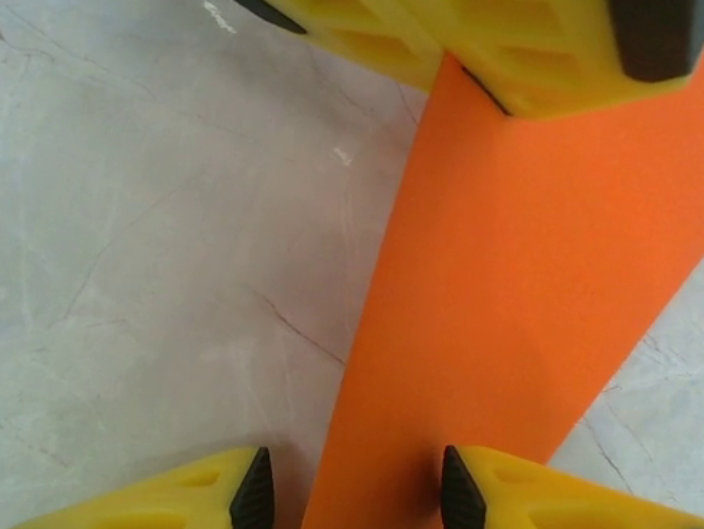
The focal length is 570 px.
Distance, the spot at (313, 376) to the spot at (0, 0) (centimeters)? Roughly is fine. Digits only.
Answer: 9
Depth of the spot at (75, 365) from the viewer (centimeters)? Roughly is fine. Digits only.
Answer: 9
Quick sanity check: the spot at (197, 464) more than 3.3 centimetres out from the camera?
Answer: yes
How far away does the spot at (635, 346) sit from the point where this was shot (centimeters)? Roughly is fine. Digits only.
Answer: 13
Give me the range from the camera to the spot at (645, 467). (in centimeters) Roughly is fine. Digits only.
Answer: 12
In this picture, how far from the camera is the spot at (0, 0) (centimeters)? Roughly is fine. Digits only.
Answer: 10
